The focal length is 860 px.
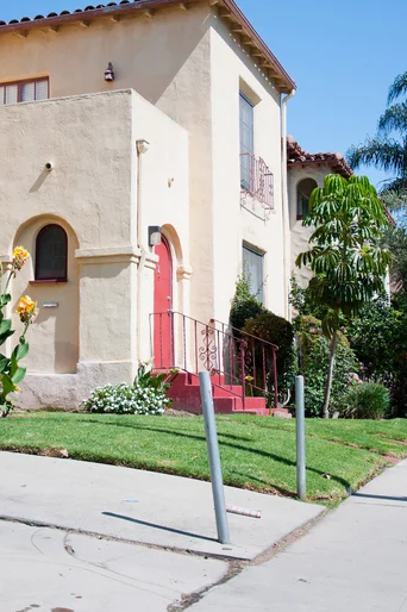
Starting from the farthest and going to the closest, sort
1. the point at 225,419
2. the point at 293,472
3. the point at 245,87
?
the point at 245,87, the point at 225,419, the point at 293,472

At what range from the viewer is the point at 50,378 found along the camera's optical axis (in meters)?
13.6

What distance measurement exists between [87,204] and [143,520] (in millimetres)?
8189

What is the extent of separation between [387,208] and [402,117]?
7.86m

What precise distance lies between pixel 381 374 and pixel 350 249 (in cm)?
461

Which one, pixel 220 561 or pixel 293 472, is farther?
pixel 293 472

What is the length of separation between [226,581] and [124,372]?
8.27 metres

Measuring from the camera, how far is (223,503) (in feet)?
18.8

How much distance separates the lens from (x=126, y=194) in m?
13.4

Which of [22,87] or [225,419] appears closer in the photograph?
[225,419]

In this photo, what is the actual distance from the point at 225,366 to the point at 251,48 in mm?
6738

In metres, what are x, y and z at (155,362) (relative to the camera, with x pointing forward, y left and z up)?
(13.97, 0.78, -0.92)

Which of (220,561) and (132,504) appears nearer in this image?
(220,561)

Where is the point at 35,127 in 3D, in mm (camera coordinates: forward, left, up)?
(14024, 2748, 2903)

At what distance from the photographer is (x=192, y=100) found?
51.7 ft

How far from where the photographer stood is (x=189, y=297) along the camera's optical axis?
15.4 m

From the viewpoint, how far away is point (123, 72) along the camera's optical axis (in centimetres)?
1627

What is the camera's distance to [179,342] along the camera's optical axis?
48.6 feet

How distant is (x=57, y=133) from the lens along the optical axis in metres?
13.9

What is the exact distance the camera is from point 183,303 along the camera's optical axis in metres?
15.2

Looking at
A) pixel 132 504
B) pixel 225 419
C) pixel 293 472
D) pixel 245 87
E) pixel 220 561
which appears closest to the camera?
pixel 220 561

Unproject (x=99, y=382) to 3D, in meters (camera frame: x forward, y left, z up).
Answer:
(13.24, 1.60, -1.18)

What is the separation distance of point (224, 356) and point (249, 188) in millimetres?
3972
